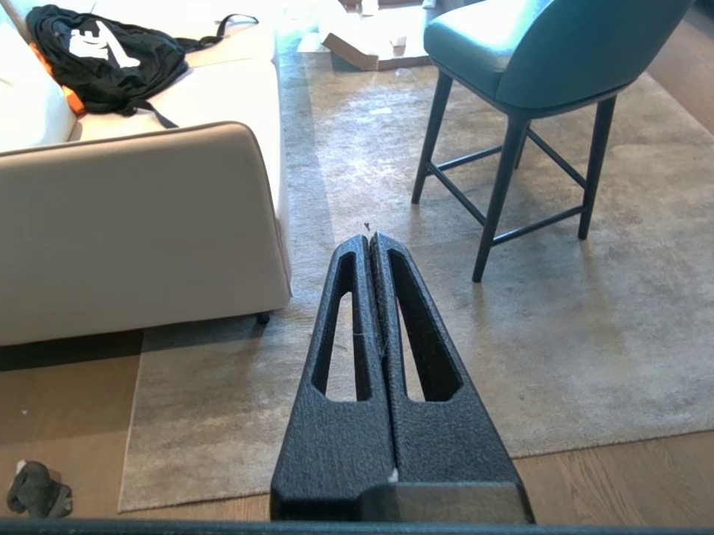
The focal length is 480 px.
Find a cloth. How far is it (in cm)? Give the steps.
Location: (37, 490)
Opposite edges: (12, 482), (72, 502)
Span in the image = √((72 - 12)² + (502 - 482)²) = 63 px
Actual span ≈ 13.5 cm
Distance = focal length × actual span / span in the image = 480 × 13.5 / 63 = 102.9 cm
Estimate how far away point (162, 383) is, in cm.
123.3
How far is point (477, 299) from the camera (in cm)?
133.1
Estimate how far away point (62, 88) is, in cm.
121.3
